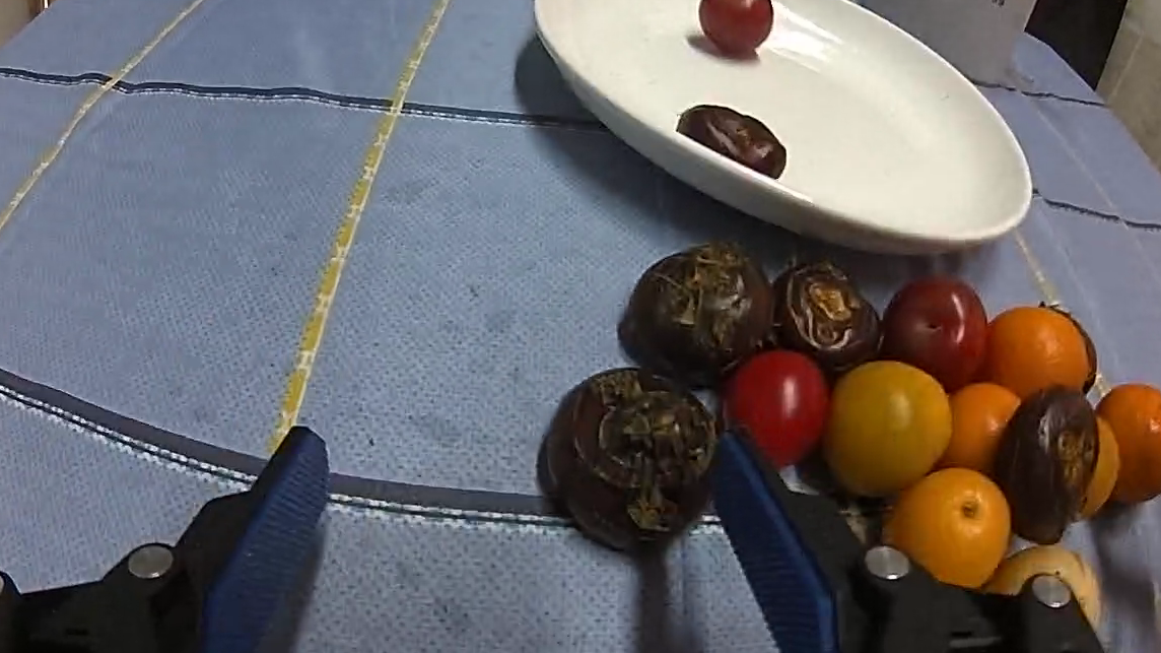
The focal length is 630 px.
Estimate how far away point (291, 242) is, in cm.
19.9
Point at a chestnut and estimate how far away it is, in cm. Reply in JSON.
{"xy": [630, 441], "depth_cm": 13.4}
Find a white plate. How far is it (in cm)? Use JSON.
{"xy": [901, 156], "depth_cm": 26.5}
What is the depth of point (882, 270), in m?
0.213
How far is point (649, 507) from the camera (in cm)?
13.1
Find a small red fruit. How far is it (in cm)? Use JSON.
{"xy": [777, 395], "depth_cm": 14.3}
